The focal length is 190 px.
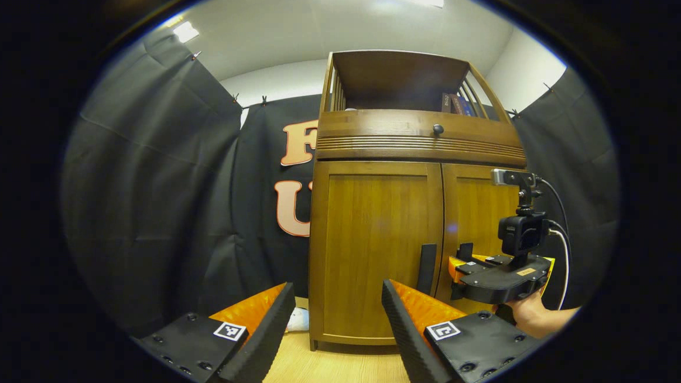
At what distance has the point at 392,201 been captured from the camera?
38.6 cm

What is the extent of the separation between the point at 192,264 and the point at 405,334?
3.254 ft

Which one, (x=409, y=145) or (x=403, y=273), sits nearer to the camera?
(x=403, y=273)

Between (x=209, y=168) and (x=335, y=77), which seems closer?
(x=335, y=77)

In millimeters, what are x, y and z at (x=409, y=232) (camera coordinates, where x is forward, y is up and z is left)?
(369, -98, -146)

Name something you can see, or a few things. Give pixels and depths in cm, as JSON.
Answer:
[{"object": "shoe cabinet", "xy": [375, 249], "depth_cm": 37.4}]

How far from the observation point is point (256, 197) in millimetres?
1013

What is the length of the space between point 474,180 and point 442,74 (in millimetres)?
609

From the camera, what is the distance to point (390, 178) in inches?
15.50

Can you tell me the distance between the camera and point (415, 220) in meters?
0.37

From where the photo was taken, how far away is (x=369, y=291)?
358 millimetres

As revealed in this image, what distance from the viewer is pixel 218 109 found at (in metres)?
0.84

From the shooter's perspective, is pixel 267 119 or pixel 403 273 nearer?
pixel 403 273

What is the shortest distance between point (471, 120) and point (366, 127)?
29.6cm

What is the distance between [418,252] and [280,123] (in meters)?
1.08

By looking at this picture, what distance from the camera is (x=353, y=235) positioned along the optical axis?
1.266ft

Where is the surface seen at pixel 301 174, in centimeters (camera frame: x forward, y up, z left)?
(93.6, 9.7, 20.0)

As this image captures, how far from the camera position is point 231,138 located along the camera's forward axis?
3.258ft
